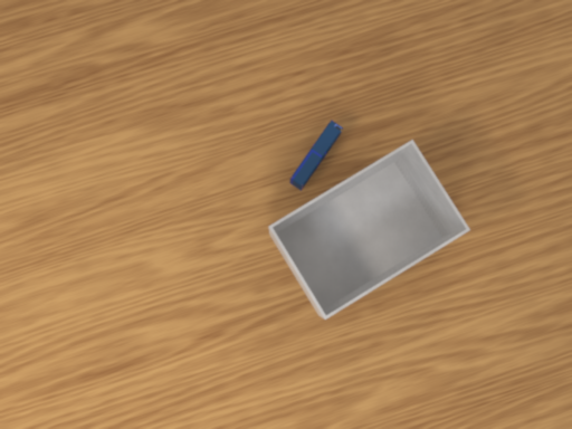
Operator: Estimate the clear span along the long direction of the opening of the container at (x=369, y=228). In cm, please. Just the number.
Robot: 11.8
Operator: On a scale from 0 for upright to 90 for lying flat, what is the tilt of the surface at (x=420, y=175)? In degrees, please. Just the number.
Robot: 0
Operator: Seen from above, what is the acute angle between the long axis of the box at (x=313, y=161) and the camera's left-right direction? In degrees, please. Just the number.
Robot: 55
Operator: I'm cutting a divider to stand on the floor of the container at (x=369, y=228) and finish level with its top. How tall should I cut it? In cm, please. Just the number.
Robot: 7.1
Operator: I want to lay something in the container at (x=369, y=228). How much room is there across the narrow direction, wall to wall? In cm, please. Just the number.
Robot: 7.3
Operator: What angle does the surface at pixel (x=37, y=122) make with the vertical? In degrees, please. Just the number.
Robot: 90
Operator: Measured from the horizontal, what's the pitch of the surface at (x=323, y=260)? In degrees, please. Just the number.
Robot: 0
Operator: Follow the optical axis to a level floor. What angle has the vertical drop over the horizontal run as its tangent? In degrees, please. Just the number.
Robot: 84
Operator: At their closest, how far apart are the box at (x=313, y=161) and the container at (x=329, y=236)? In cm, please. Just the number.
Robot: 1.7
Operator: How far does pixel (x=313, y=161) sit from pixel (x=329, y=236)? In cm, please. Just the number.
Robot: 6.4
